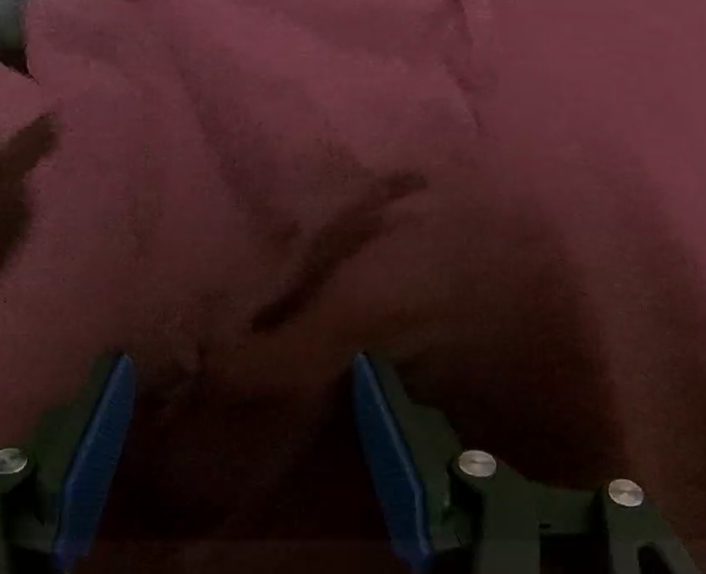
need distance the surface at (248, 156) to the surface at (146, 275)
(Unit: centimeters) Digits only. 4.6
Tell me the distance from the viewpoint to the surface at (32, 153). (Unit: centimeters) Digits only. 15.7
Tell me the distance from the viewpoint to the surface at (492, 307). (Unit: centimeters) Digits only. 12.8
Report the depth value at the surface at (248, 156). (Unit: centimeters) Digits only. 14.8
